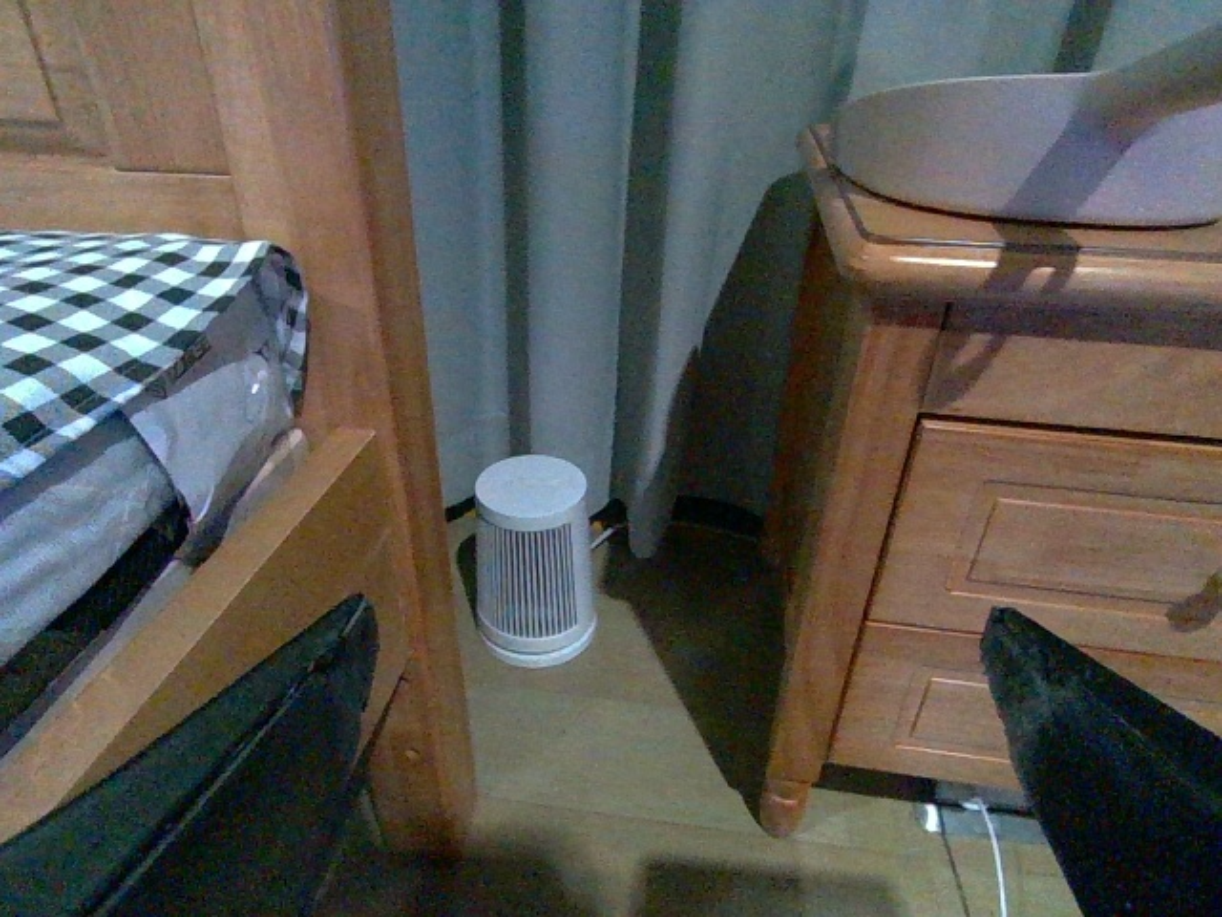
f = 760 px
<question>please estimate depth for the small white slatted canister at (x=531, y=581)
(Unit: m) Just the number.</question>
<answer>0.775</answer>
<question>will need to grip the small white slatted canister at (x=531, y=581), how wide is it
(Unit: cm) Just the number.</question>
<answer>11.5</answer>
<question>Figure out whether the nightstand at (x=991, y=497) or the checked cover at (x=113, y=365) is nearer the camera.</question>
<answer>checked cover</answer>
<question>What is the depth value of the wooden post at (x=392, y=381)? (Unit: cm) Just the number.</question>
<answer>39.8</answer>
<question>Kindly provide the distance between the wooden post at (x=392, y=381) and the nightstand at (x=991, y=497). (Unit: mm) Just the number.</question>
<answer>333</answer>
